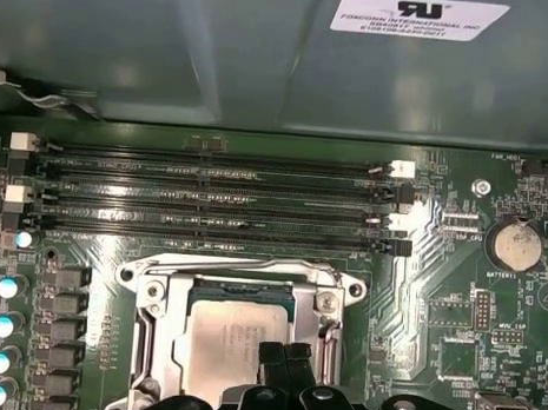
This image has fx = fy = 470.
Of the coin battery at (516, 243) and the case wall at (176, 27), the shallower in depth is the case wall.
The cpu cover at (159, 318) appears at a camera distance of 18.5 cm.
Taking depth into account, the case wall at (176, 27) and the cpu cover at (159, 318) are 12.1 cm apart.
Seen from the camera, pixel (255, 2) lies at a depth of 8.7 cm.
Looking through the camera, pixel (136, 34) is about 10.8 cm away.
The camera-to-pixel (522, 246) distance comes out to 19.7 cm.
